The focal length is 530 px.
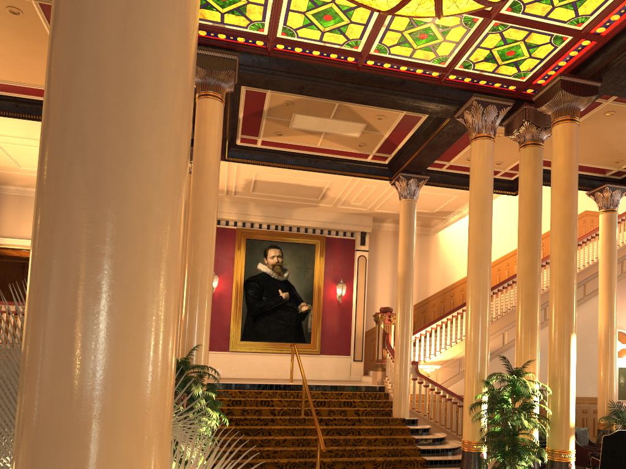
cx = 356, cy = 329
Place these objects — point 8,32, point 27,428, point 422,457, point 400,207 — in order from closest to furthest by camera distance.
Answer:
point 27,428 → point 8,32 → point 422,457 → point 400,207

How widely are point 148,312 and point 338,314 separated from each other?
1421cm

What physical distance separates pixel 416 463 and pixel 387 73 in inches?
249

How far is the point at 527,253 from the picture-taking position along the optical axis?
7.92 metres

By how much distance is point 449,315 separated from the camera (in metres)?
12.4

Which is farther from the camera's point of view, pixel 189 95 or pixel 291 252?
pixel 291 252

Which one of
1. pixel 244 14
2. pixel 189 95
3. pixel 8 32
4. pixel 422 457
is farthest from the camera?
pixel 422 457

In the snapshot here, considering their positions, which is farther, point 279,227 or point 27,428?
point 279,227

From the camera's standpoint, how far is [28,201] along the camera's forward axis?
1379 cm

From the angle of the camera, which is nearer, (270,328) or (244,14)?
(244,14)

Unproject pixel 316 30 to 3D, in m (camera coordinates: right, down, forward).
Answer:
(-0.54, -3.80, 6.77)

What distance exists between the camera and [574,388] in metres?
7.03

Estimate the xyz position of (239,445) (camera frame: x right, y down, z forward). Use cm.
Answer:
(-196, 201, 915)

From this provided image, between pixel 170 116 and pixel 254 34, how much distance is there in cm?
650

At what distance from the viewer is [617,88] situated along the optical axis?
7.41m

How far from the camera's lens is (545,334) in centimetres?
1311

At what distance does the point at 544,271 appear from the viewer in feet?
55.4

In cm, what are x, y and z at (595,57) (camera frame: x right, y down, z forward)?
(316, -363, 708)

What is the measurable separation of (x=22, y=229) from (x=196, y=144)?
9511 millimetres

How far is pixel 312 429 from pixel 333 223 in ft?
23.9

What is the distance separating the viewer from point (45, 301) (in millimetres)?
1189

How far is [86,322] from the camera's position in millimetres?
1179

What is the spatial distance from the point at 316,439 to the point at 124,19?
8.67 meters
